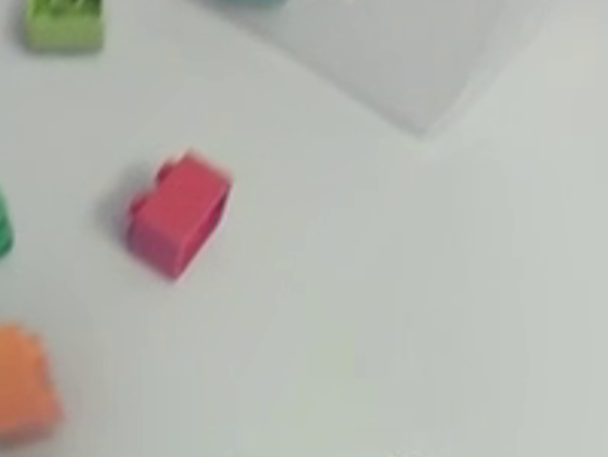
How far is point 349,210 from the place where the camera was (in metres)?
0.276

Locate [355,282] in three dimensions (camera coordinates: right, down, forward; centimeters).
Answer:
(2.0, 2.0, 26.2)

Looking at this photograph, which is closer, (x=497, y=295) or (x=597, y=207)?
(x=497, y=295)

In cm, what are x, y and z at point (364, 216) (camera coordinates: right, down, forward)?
(2.4, -0.5, 27.6)

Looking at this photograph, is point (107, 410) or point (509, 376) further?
point (509, 376)

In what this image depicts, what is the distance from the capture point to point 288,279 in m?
0.256

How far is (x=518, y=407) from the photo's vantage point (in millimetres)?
258

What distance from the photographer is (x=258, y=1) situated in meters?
0.267

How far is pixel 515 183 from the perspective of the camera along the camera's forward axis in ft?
1.004

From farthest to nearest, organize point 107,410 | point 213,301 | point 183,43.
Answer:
point 183,43
point 213,301
point 107,410

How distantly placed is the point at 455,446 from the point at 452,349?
3.8cm

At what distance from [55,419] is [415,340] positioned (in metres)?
0.136

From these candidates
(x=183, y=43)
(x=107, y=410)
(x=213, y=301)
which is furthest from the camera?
(x=183, y=43)

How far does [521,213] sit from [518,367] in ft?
0.234

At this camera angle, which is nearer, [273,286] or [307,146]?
[273,286]

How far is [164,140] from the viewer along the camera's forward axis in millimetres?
269

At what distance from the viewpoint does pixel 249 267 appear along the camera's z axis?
0.834ft

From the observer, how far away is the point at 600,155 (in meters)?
0.331

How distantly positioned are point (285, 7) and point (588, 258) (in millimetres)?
172

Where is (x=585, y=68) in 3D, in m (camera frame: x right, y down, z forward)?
(0.160, -0.092, 0.359)

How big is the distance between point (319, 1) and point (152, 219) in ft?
0.346

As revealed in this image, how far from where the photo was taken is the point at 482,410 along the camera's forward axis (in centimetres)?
25.3

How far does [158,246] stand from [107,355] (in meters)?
0.042
